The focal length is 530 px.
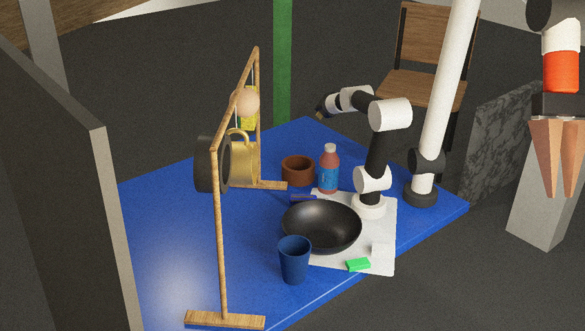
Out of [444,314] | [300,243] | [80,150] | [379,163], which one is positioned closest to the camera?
[80,150]

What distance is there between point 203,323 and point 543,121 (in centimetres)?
72.0

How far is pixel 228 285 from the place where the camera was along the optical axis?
45.12 inches

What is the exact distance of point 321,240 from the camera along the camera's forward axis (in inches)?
50.23

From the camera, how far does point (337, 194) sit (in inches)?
57.14

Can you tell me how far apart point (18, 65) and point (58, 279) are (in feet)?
1.936

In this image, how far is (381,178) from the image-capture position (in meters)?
1.306

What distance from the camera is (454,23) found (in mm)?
1115

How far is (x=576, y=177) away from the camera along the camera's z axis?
82.9 cm

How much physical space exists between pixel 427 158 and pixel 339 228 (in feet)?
0.943

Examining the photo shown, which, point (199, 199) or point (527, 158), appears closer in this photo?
point (199, 199)

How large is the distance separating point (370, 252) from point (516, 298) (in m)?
1.232

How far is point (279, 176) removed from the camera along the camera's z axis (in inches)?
59.85

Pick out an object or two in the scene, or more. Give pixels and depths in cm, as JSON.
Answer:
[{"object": "cup", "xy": [292, 264], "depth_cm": 110.7}, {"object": "screwdriver", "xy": [302, 197], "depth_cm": 139.5}, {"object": "ball", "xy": [246, 103], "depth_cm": 111.3}]

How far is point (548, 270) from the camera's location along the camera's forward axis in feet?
7.615

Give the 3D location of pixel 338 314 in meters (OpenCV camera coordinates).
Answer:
(0.181, 0.590, 2.081)

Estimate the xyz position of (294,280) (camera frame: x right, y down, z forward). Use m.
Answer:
(0.005, 0.248, 1.139)

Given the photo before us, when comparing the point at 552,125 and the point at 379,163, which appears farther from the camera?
the point at 379,163
